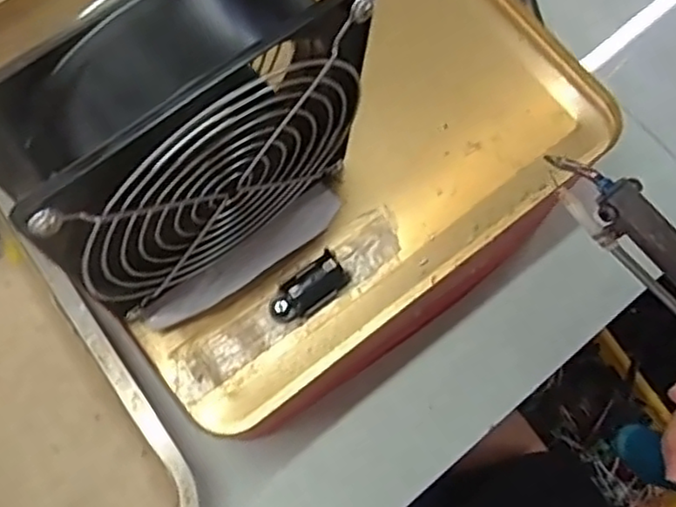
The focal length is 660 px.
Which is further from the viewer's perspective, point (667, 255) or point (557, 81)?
point (557, 81)

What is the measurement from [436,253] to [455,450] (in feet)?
0.353

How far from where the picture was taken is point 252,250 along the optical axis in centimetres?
28.6

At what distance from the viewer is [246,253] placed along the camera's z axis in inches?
11.21

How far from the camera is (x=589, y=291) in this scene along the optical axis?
0.310 metres

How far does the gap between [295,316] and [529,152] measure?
131 millimetres

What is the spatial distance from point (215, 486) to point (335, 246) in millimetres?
131

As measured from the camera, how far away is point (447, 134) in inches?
12.18

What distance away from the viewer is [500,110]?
31.5 cm

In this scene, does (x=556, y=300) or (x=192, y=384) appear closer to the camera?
(x=192, y=384)

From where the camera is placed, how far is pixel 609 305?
0.307 metres

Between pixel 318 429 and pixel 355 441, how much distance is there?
2.0 cm

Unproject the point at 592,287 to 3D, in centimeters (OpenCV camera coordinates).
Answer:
(11.7, 1.6, 30.9)

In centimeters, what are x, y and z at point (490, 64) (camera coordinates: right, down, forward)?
(7.1, -8.9, 32.0)

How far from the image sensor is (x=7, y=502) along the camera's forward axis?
0.304 meters

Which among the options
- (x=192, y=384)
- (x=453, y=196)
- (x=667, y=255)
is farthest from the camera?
(x=453, y=196)

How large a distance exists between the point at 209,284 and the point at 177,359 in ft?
0.111

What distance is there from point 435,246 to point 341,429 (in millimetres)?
106

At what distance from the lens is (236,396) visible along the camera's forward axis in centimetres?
26.7

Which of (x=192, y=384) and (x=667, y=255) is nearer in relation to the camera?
(x=667, y=255)

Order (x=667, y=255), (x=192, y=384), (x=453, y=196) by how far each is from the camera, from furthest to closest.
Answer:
(x=453, y=196) → (x=192, y=384) → (x=667, y=255)

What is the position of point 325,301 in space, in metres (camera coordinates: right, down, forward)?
(-0.005, 0.021, 0.280)

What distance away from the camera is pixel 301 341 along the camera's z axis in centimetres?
27.6
